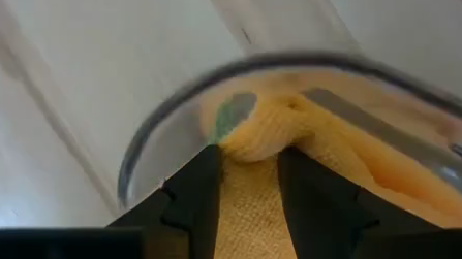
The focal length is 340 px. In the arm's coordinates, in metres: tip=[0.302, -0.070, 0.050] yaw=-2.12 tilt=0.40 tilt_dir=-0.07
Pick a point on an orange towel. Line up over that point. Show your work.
Orange towel: pixel (288, 122)
Where the gripper would land: (249, 159)
Gap right in the picture ≈ 0.012 m
Gap up in the picture ≈ 0.012 m
Picture right, in the arm's axes = (cos(yaw), sin(yaw)) = (cos(-2.12), sin(-2.12)) = (-0.522, -0.853)
Picture up, in the arm's axes = (-sin(yaw), cos(yaw)) = (0.853, -0.522)
Move = gap right * picture right + gap up * picture up = 0.012 * (-0.522, -0.853) + 0.012 * (0.853, -0.522) = (0.004, -0.017) m
Target = tip + move = (0.302, -0.070) + (0.004, -0.017) = (0.306, -0.087) m
Distance to move = sqrt(0.004^2 + (-0.017)^2) = 0.017 m
Lined up before the move (within 0.02 m)? 0.017 < 0.02, so yes
